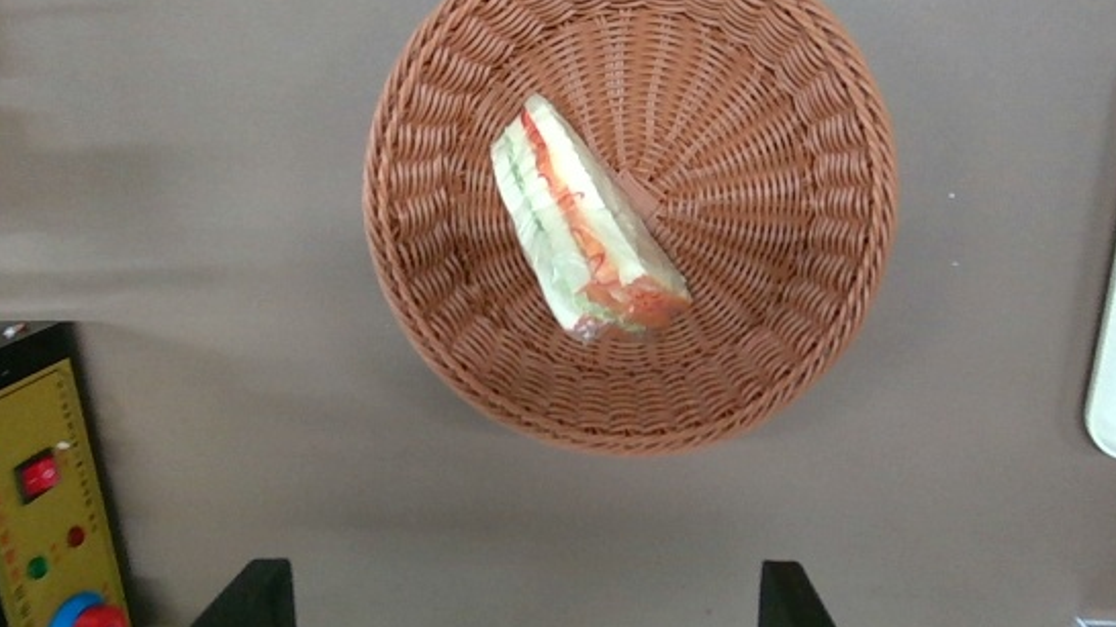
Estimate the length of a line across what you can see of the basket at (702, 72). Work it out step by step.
Real span ≈ 28.8 cm
Opposite edges: (364, 187), (894, 187)
Apparent span = 894 − 364 = 530 px
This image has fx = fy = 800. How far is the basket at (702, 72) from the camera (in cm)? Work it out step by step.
Distance from the camera = focal length × real span / apparent span = 800 × 28.8 / 530 = 43.5 cm
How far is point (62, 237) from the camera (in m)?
0.517
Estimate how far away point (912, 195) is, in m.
0.480
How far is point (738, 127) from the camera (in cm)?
46.1
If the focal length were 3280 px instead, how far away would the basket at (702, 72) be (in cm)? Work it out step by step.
Distance from the camera = focal length × real span / apparent span = 3280 × 28.8 / 530 = 178.2 cm
